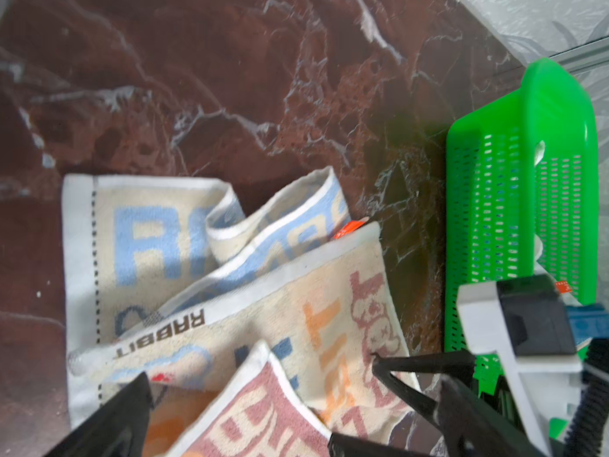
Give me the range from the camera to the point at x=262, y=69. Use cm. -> 21.6 centimeters
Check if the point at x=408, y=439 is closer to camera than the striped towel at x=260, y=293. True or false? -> false
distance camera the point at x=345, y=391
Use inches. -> 10.1 inches
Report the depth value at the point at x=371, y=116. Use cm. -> 28.9 centimeters
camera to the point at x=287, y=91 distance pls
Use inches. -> 9.1 inches
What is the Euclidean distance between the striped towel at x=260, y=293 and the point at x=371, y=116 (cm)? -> 19.4 centimeters
